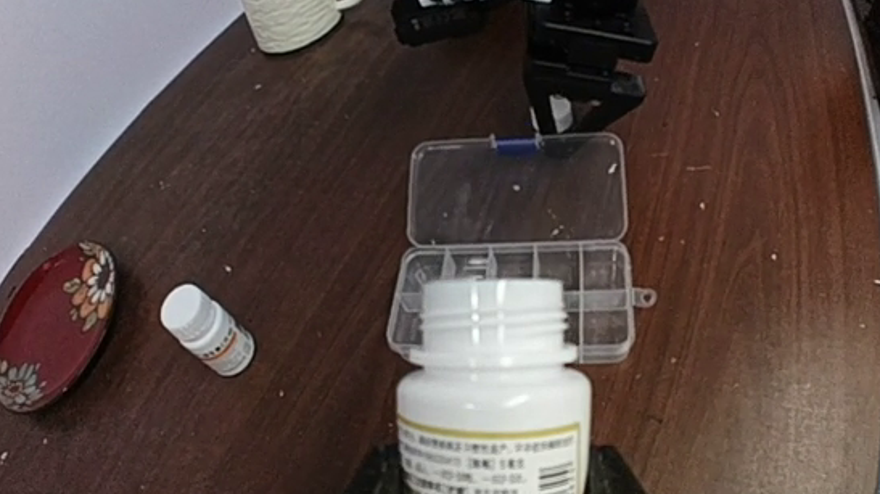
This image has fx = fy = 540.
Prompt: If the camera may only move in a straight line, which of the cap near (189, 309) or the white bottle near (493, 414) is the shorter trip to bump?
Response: The white bottle.

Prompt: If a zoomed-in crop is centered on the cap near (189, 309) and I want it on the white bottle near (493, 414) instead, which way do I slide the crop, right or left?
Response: Right.

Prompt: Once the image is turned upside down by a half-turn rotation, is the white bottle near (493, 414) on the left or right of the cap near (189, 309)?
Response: Left.

